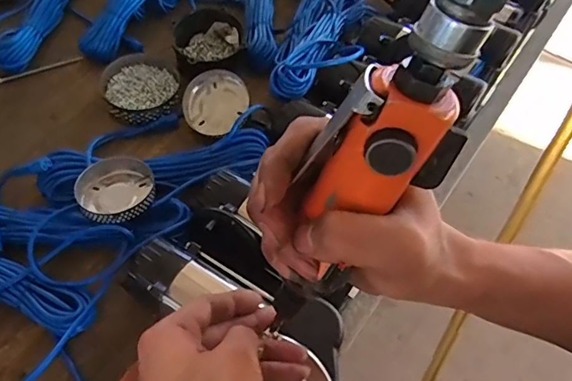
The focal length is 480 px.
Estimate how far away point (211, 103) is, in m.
0.762
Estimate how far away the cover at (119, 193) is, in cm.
66.6
